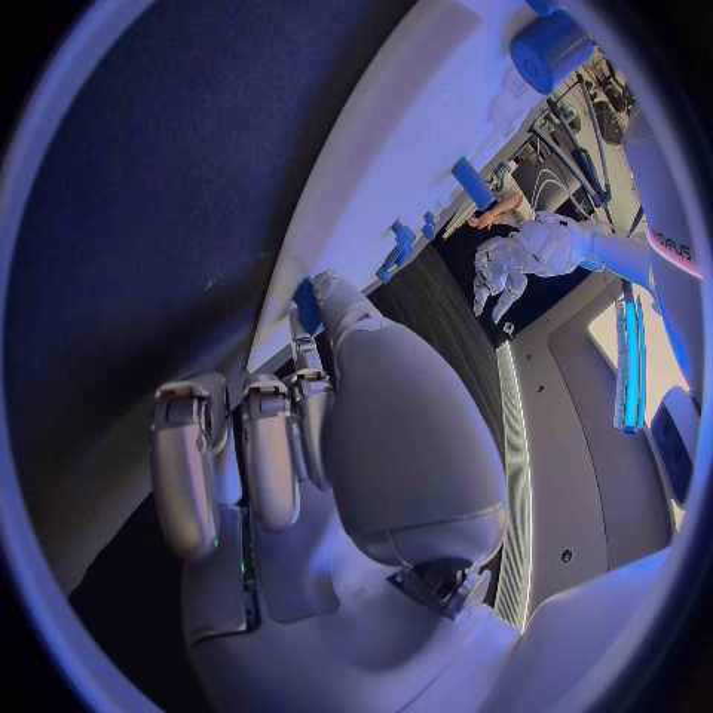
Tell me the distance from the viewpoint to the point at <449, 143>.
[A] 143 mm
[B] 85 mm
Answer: B
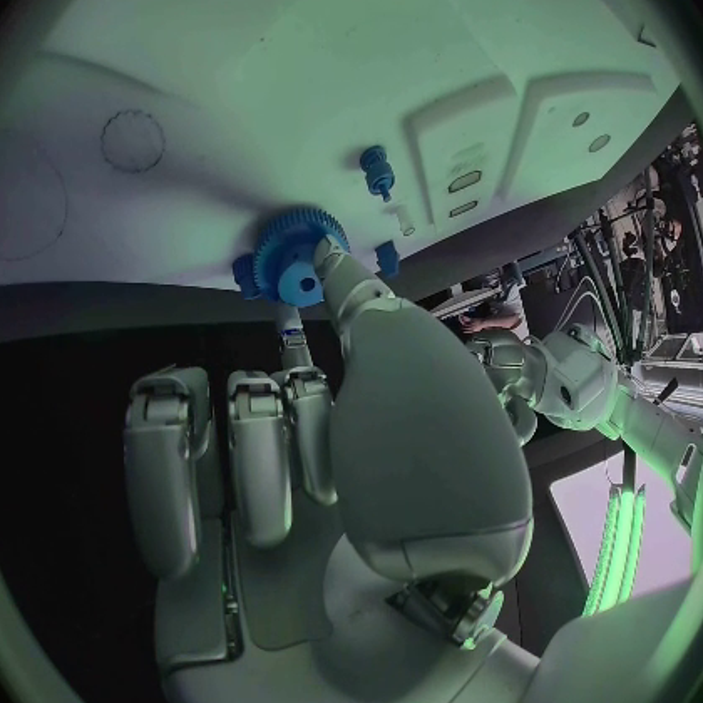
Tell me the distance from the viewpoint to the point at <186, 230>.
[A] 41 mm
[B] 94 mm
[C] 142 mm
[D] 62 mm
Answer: B
